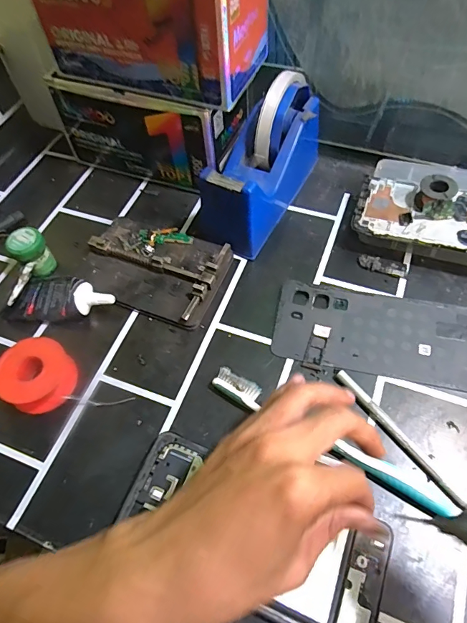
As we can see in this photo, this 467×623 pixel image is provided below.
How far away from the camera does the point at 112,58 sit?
34.7 centimetres

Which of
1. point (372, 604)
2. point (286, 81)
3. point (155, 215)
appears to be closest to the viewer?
point (372, 604)

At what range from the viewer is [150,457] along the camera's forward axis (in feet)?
0.943

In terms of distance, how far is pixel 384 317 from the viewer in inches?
13.27

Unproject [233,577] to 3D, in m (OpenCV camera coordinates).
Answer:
(0.000, 0.113, 0.175)

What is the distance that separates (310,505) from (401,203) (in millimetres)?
294

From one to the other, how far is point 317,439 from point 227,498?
54mm

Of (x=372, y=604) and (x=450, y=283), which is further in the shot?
(x=450, y=283)

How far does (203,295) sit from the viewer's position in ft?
1.142

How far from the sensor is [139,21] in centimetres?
31.0

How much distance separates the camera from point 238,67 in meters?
0.333

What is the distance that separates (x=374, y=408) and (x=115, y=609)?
0.204 metres

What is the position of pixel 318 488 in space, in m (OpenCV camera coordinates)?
(0.037, 0.077, 0.178)

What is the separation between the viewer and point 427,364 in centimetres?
31.9

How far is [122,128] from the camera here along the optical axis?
422 mm

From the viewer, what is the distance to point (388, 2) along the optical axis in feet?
1.064

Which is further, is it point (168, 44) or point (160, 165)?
point (160, 165)

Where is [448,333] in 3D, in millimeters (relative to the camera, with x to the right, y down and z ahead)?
(172, 18, 329)

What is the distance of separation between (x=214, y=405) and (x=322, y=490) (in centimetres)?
14.5

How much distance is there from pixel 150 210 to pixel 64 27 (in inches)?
6.53

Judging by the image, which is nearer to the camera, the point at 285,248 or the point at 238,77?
the point at 238,77

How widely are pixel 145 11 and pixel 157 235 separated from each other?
174mm

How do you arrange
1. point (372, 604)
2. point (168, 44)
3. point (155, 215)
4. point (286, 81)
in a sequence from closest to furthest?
point (372, 604)
point (168, 44)
point (286, 81)
point (155, 215)
